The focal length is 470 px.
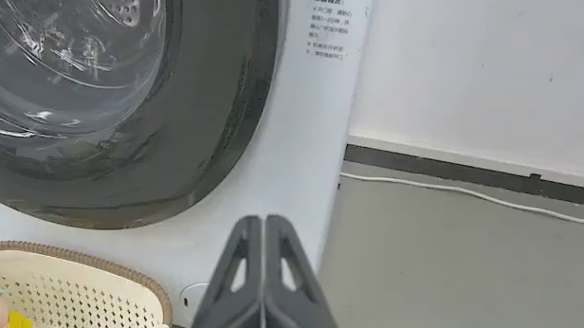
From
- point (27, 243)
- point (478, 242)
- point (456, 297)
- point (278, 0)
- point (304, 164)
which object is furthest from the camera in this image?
point (478, 242)

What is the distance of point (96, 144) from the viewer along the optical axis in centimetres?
43.5

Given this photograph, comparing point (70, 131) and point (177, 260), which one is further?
point (177, 260)

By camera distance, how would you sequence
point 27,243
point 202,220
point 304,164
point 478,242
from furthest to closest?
point 478,242, point 27,243, point 202,220, point 304,164

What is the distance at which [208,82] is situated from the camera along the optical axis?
1.179 feet

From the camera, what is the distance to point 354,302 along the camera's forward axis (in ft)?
2.421

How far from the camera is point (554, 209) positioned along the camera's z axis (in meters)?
0.971

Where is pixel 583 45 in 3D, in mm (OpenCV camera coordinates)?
(489, -198, 835)

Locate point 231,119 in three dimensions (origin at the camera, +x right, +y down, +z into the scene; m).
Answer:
(-0.048, -0.035, 0.365)

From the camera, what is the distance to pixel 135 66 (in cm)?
46.1

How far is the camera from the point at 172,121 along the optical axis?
0.390m

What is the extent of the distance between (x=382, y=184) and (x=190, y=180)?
2.151 ft

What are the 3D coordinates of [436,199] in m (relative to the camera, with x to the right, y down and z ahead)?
(0.291, 0.073, 0.974)

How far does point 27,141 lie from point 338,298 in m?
0.504

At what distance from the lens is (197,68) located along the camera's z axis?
0.359m

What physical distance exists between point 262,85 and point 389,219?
62.6 centimetres

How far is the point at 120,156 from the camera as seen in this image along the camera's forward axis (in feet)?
1.395

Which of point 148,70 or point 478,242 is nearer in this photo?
point 148,70

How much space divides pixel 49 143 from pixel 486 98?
76.7 cm

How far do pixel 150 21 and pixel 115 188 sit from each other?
162mm

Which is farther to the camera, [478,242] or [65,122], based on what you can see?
[478,242]

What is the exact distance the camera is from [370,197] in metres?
0.960

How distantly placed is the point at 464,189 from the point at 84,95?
780 millimetres
